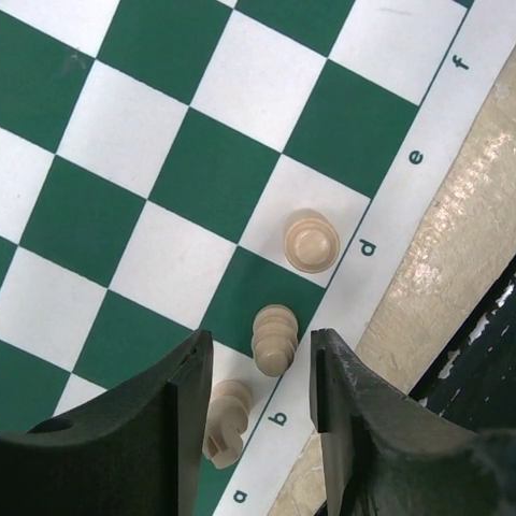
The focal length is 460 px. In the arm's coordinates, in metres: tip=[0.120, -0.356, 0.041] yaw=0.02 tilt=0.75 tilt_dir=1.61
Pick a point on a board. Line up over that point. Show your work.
Board: pixel (84, 145)
Where the gripper would land: (269, 332)
Gap right in the picture ≈ -0.068 m
Gap up in the picture ≈ 0.064 m
Picture right, in the arm's axes = (cos(yaw), sin(yaw)) = (cos(0.02), sin(0.02)) = (1.000, 0.020)
Picture up, in the arm's axes = (-sin(yaw), cos(yaw)) = (-0.020, 1.000)
Move = gap right × picture right + gap up × picture up = -0.068 × (1.000, 0.020) + 0.064 × (-0.020, 1.000) = (-0.069, 0.063) m
Goal = tip + move = (0.120, -0.356) + (-0.069, 0.063) = (0.051, -0.293) m
Distance to move = √((-0.069)² + 0.063²) = 0.093 m
Lined up already (within 0.02 m)? 0.093 ≥ 0.02, so no
